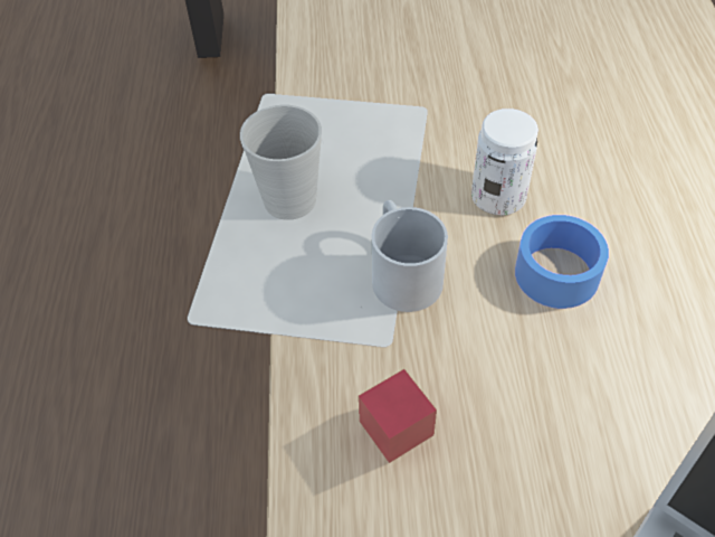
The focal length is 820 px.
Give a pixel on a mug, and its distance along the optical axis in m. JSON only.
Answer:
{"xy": [408, 245], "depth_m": 0.920}

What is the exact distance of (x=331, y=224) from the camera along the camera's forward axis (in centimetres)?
97.0

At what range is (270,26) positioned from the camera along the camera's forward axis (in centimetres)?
266.0

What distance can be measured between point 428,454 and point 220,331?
1.216m

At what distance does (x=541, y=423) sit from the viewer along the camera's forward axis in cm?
80.7

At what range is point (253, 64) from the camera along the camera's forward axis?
2.544 m

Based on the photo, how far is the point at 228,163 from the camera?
7.483 ft

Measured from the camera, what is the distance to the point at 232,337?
192.9 cm

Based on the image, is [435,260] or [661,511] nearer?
[661,511]

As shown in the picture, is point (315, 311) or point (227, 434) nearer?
point (315, 311)

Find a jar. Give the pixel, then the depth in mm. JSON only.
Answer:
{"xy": [504, 161], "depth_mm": 897}

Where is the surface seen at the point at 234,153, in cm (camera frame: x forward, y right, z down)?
(230.5, -34.8, -32.3)

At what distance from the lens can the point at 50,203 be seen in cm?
220.7

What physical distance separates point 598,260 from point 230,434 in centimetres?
110.6

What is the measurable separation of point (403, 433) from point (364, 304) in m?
0.186

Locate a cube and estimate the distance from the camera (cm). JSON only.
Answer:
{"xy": [397, 415], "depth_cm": 75.7}

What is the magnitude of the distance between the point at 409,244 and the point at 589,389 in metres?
0.249

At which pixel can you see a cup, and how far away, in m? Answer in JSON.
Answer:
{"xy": [284, 140], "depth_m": 0.966}

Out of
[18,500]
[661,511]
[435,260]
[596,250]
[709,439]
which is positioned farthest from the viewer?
[18,500]

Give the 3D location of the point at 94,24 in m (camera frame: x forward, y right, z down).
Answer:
(2.691, -0.867, -0.804)

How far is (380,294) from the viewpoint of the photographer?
0.890 metres
